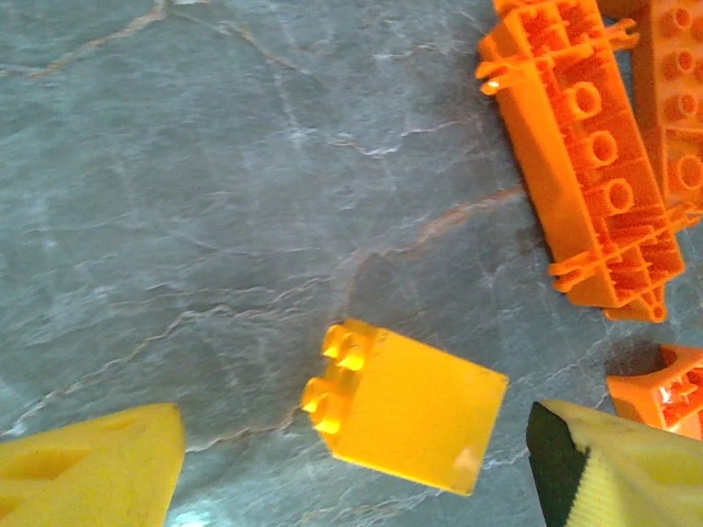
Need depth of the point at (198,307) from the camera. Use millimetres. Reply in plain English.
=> From the viewpoint of this photo, the point at (198,307) is 122 mm away.
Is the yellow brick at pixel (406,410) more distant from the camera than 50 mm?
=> Yes.
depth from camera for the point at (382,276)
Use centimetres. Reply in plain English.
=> The point at (382,276) has a depth from the camera of 13.7 cm.
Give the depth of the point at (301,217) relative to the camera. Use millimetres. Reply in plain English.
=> Along the camera's viewing axis, the point at (301,217) is 131 mm out.
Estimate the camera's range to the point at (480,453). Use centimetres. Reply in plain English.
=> Looking through the camera, the point at (480,453) is about 10.9 cm away.
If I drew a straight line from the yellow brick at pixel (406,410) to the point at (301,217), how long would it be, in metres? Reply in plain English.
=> From the yellow brick at pixel (406,410) to the point at (301,217) it is 0.063 m.
